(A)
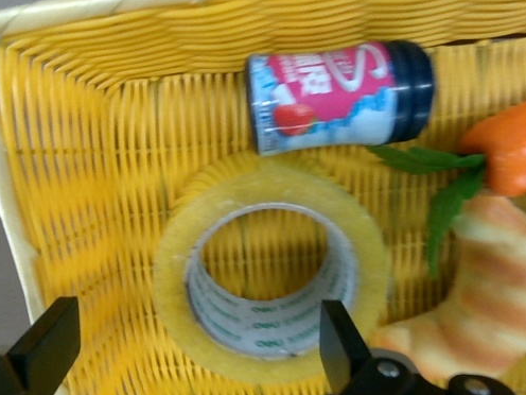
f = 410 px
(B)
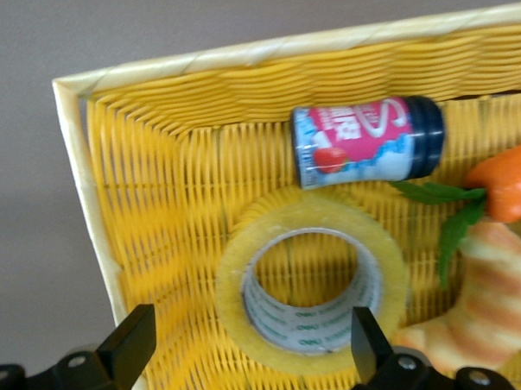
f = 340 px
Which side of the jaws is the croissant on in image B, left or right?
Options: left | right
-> right
